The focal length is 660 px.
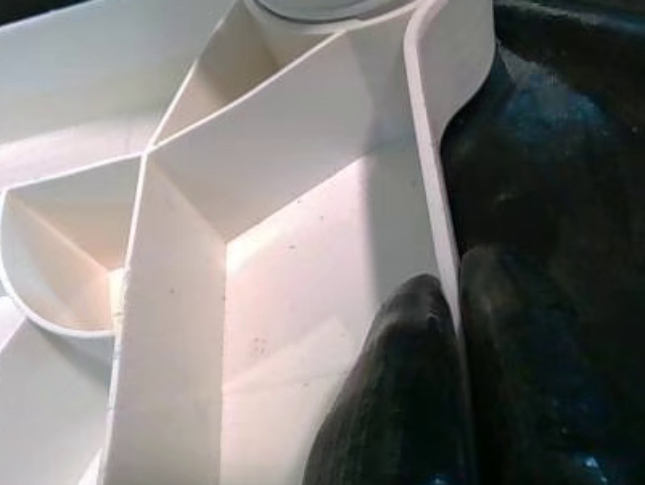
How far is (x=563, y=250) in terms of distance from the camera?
0.124m

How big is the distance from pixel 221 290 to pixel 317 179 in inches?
1.38

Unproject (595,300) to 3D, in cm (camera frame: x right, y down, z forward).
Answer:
(5.1, 1.1, 11.7)

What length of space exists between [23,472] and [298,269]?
0.215 ft

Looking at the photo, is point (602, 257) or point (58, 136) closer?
point (602, 257)

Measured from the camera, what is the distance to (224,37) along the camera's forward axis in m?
0.164

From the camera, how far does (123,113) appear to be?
0.214 meters

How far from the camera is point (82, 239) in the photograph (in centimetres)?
16.2

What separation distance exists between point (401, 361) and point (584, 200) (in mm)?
77

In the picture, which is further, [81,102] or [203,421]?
[81,102]

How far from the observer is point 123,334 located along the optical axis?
11.7cm

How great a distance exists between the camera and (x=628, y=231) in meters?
0.122

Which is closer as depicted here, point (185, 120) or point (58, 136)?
point (185, 120)

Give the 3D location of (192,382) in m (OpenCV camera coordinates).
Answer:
(-0.025, 0.027, 0.130)

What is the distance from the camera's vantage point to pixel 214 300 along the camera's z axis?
14.9cm

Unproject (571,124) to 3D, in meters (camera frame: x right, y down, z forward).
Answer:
(0.056, -0.026, 0.141)

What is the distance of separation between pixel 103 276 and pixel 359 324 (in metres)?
0.070

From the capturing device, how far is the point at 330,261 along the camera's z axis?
147 millimetres

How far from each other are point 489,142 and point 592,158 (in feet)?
0.076

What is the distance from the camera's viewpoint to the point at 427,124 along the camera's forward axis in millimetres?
114
